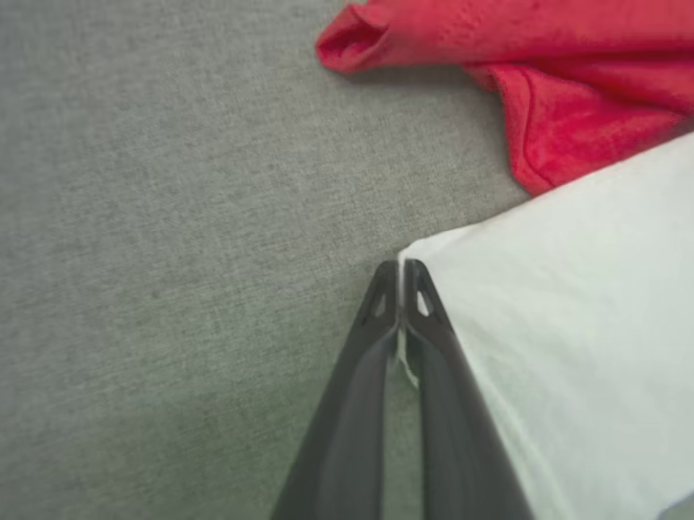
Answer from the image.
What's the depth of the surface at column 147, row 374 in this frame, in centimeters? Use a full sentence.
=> The surface at column 147, row 374 has a depth from the camera of 11 centimetres.
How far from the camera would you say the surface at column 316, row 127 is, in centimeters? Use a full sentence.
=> From the lens, the surface at column 316, row 127 is about 12 centimetres away.
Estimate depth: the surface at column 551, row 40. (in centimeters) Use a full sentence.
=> Seen from the camera, the surface at column 551, row 40 lies at a depth of 9 centimetres.
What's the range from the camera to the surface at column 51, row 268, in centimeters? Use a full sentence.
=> The surface at column 51, row 268 sits 11 centimetres from the camera.
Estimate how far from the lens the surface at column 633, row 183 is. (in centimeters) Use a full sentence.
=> The camera is separated from the surface at column 633, row 183 by 10 centimetres.
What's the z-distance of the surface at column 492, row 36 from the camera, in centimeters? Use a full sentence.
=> From the lens, the surface at column 492, row 36 is about 9 centimetres away.
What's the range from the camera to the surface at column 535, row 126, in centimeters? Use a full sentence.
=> From the look of it, the surface at column 535, row 126 is 11 centimetres from the camera.
